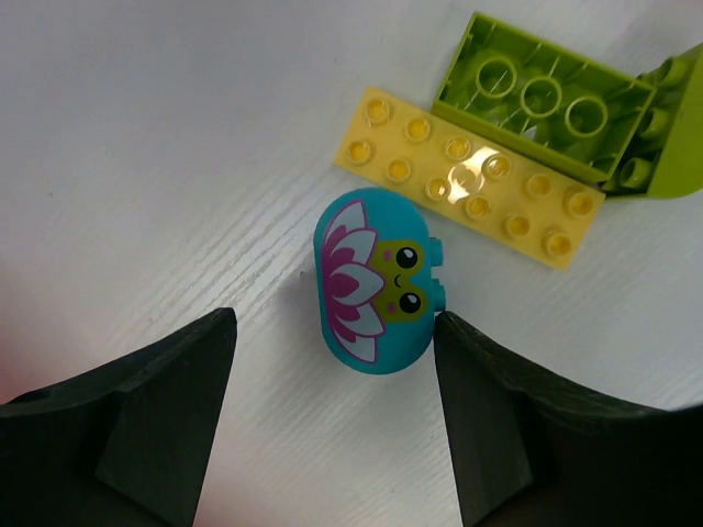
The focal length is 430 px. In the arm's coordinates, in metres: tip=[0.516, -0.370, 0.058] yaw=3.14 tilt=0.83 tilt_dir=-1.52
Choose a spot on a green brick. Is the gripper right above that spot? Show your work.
Green brick: pixel (565, 110)
Going straight down, the gripper lands at: (331, 319)
Error right in the image ≈ 0.076 m
Error up in the image ≈ 0.069 m
Image right, in the arm's axes = (cos(yaw), sin(yaw)) = (cos(3.14), sin(3.14)) = (-1.000, 0.002)
Image up, in the arm's axes = (-sin(yaw), cos(yaw)) = (-0.002, -1.000)
Move = error right × image right + error up × image up = 0.076 × (-1.000, 0.002) + 0.069 × (-0.002, -1.000) = (-0.076, -0.069) m
New position = tip + move = (0.516, -0.370) + (-0.076, -0.069) = (0.440, -0.439) m
Distance to move = √((-0.076)² + (-0.069)²) = 0.103 m
Lined up (within 0.02 m)? 0.103 ≥ 0.02, so no
